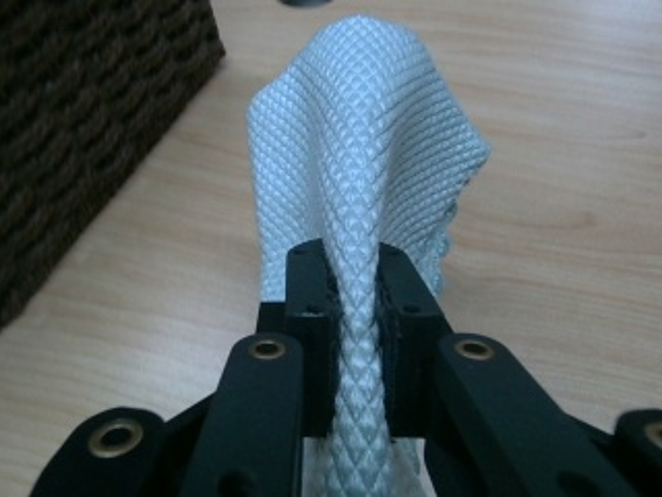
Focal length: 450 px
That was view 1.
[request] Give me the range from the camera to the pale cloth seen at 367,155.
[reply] 3.8 inches
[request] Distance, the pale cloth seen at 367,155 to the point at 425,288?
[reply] 1.2 inches
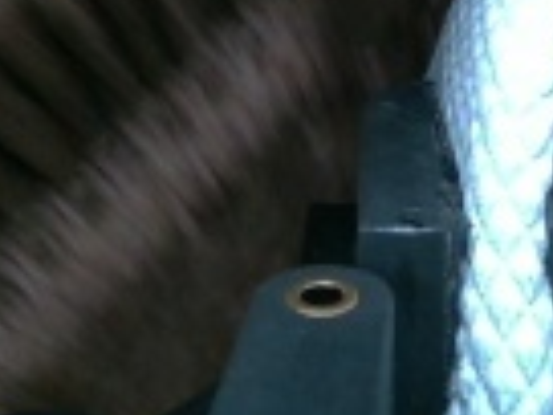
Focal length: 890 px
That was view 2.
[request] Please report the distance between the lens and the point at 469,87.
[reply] 3.5 inches
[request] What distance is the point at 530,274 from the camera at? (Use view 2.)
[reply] 3.2 inches
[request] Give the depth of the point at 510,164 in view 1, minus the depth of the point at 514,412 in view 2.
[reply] 6.0 inches
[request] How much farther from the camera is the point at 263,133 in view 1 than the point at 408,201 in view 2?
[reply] 2.7 inches
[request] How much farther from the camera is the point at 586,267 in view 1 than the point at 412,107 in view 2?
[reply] 4.0 inches
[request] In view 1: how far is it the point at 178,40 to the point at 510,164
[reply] 7.0 inches
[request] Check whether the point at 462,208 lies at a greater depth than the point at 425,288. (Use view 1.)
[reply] yes
